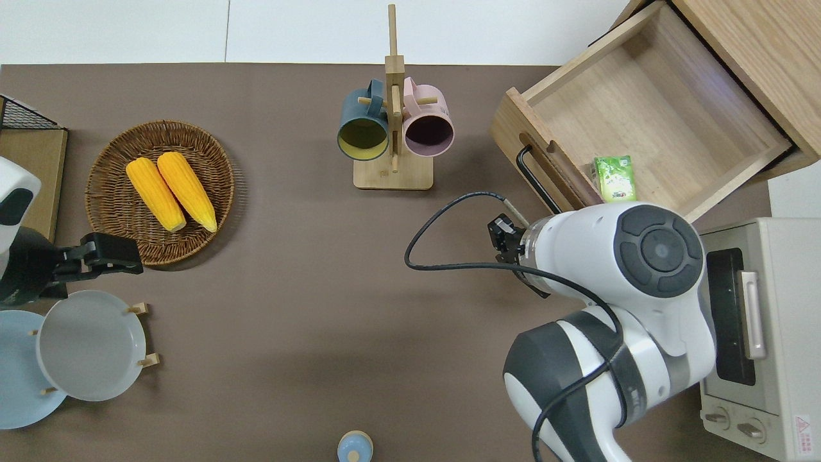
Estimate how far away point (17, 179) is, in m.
0.34
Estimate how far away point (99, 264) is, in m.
0.46
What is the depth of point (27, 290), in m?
0.39
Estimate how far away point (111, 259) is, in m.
0.44
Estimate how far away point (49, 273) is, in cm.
40.2
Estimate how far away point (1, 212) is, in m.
0.34
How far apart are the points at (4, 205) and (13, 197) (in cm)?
0.8
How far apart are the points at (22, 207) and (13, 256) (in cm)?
4.6
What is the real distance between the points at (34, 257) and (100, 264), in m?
0.08
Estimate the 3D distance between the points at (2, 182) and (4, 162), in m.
0.02
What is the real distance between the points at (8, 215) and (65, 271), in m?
0.11
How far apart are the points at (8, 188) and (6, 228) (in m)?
0.03
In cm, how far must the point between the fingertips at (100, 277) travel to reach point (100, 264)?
7.5
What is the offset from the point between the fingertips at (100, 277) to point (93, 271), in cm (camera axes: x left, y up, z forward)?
-3.9, 1.3, -6.6
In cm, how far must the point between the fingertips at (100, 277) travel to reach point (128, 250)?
8.7
